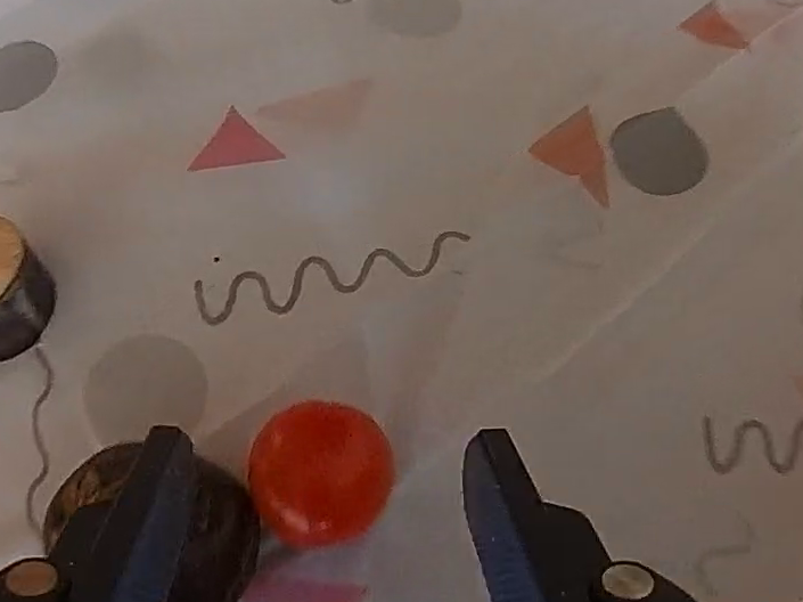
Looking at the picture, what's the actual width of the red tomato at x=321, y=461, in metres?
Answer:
0.028 metres.
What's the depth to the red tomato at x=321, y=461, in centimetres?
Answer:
12.8 centimetres.
